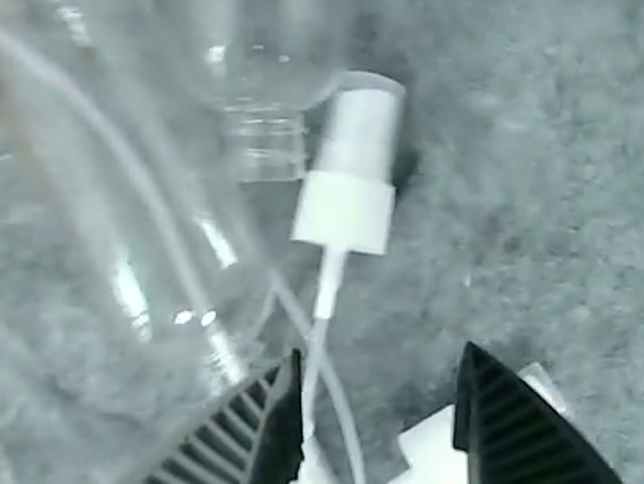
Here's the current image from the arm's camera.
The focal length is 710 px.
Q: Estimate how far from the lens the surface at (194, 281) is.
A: 0.209 m
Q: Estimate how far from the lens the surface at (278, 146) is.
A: 0.206 m
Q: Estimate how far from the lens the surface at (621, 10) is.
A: 0.188 m
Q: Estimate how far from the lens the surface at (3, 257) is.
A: 0.228 m
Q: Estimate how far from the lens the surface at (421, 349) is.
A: 0.201 m
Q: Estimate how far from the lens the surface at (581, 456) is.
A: 0.095 m
